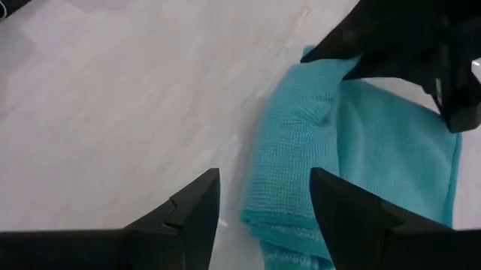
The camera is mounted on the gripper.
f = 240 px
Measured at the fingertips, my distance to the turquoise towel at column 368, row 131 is thirteen centimetres.
